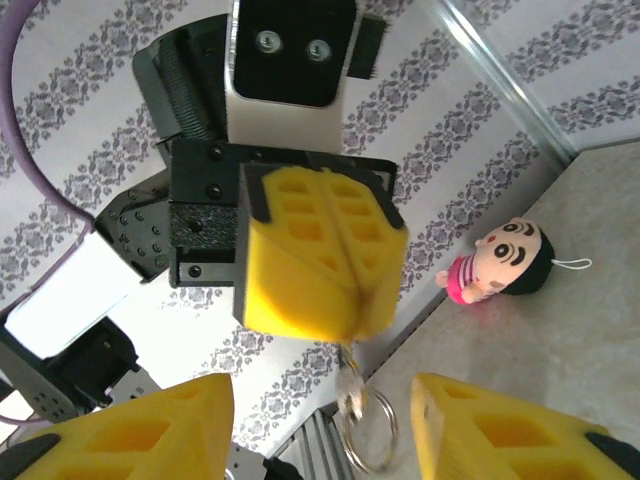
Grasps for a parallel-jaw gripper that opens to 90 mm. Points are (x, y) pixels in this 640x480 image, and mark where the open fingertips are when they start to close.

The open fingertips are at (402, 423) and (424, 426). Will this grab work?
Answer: No

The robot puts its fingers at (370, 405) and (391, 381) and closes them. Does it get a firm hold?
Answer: No

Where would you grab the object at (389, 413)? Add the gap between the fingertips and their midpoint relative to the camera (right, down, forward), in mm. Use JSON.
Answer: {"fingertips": [[383, 430], [408, 403]], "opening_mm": 54, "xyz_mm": [113, 257, 582]}

